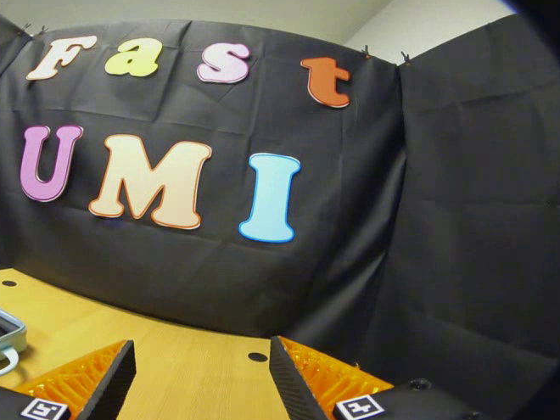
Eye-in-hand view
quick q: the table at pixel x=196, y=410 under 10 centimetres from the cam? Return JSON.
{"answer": false}
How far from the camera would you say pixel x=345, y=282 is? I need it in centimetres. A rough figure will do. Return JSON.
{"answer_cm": 89}
